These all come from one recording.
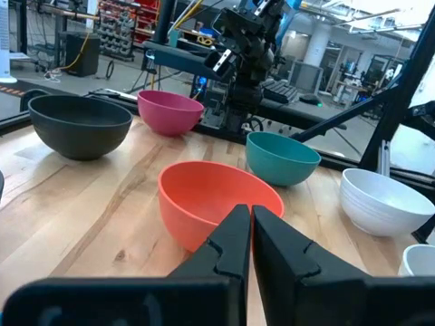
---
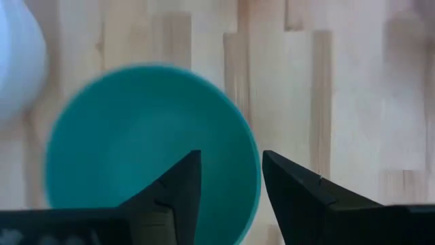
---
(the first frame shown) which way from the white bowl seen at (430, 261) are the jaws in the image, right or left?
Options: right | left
left

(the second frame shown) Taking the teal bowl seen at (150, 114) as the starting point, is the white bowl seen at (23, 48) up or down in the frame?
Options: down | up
up

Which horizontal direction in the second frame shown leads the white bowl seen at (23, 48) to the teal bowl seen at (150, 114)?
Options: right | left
right

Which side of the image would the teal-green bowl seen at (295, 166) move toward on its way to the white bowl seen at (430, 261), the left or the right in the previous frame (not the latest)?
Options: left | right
right

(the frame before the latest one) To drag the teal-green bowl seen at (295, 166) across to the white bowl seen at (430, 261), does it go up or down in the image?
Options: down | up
down

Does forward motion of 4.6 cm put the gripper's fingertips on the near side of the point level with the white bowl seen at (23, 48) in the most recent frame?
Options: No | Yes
Yes

